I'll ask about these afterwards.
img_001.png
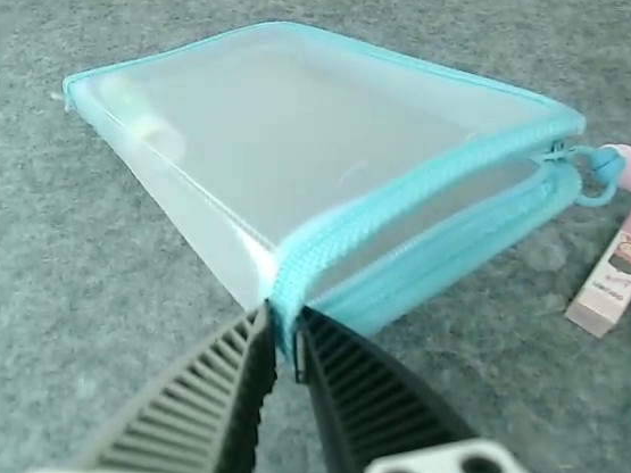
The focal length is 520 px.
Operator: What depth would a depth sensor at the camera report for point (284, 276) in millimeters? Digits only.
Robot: 129
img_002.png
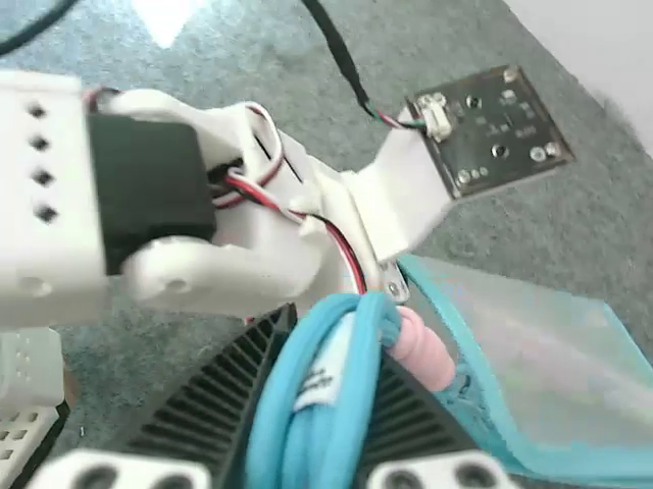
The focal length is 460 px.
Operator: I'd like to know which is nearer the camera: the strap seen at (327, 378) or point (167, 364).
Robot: strap seen at (327, 378)
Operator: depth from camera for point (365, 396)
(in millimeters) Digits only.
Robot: 87
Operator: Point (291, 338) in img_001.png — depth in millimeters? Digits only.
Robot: 128
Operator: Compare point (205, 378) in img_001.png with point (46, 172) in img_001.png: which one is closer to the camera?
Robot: point (205, 378) in img_001.png
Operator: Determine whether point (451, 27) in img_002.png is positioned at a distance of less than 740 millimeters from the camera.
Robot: Yes.
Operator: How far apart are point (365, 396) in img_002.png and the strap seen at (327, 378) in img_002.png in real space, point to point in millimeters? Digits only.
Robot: 10
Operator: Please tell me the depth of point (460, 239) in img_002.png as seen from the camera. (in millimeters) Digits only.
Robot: 367
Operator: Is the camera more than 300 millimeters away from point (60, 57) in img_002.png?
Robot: Yes.
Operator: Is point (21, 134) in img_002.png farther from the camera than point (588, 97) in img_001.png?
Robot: No.
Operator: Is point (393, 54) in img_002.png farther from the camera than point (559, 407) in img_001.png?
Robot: Yes.
